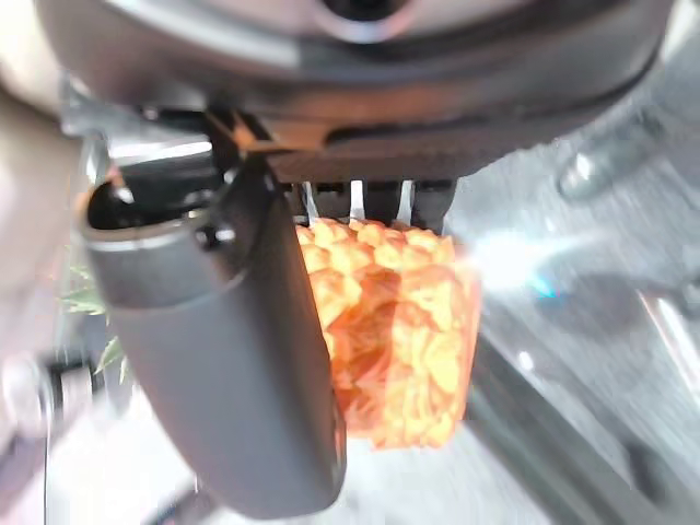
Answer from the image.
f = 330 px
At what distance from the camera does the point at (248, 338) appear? 5.4 cm.
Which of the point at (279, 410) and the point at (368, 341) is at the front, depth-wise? The point at (279, 410).
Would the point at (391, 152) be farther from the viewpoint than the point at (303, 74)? Yes.
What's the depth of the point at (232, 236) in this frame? 4.9 cm.
